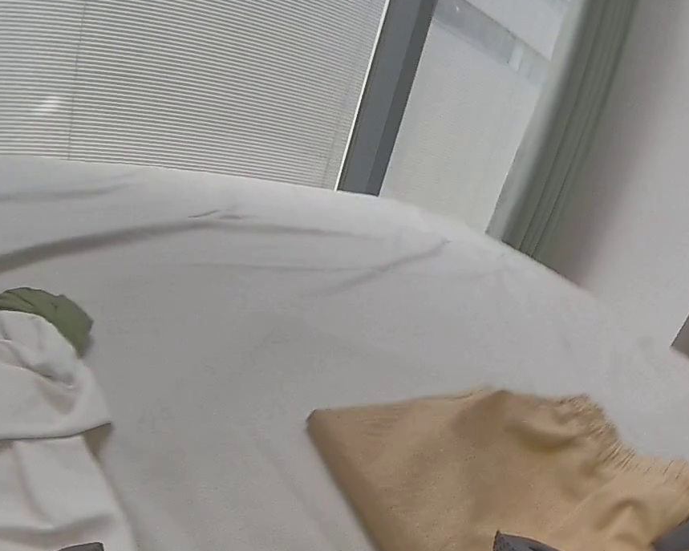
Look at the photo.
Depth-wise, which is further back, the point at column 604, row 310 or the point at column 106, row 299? The point at column 604, row 310.
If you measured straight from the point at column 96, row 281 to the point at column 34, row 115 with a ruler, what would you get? Around 86.3cm.
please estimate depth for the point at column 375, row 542 Around 22.3cm.
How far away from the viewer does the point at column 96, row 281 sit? Around 39.3cm.
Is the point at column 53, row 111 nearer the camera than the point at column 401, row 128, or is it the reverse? The point at column 53, row 111.
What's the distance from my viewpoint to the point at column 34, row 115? Around 89.5cm.
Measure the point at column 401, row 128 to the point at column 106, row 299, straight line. Around 128.6cm.
